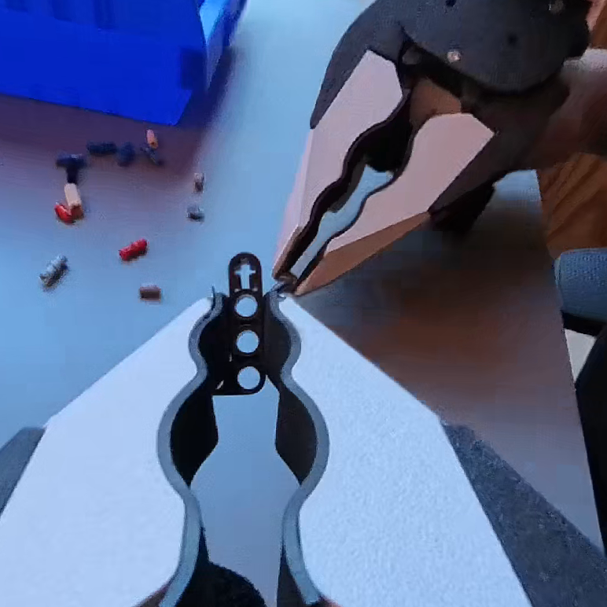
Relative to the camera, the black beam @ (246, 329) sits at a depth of 5.4 inches.
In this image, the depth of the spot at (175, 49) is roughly 13.8 inches.
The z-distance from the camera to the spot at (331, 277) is 10.8 inches.
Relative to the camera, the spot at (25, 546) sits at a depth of 2.8 inches.
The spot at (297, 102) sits 17.3 inches from the camera.
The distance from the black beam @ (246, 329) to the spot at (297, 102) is 13.1 inches.
